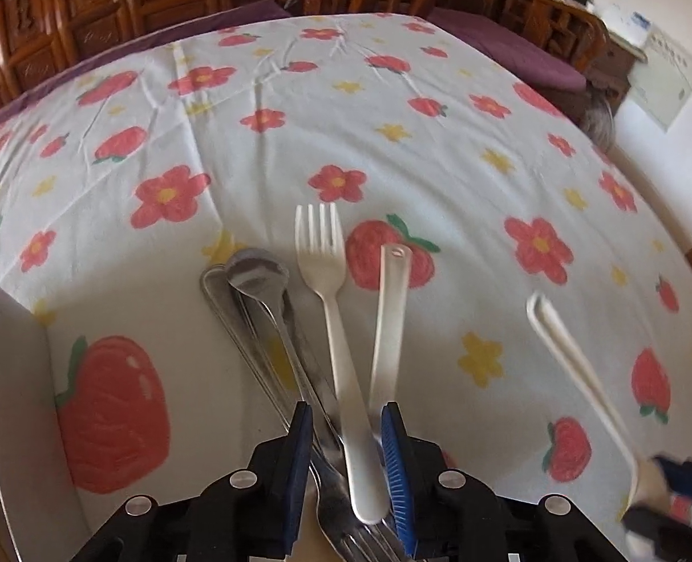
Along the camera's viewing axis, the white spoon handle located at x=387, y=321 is 0.165 m out.
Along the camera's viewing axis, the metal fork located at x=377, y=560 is 0.095 m out.
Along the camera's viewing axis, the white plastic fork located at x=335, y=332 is 0.159 m out.
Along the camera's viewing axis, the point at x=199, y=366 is 0.148 m out.
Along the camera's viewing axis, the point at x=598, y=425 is 0.146 m out.
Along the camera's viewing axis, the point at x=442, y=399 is 0.149 m out.
